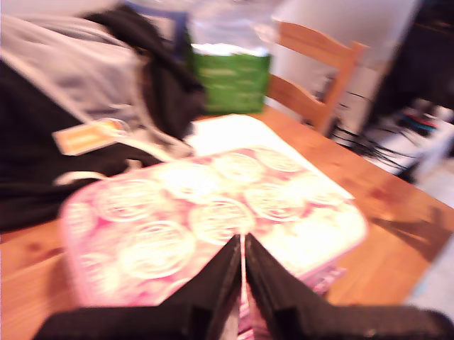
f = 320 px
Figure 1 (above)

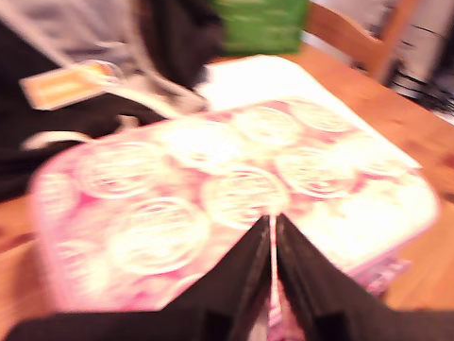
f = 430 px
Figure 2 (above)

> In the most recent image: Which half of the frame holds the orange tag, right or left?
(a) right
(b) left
(b)
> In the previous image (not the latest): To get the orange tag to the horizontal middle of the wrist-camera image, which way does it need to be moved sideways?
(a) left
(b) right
(b)
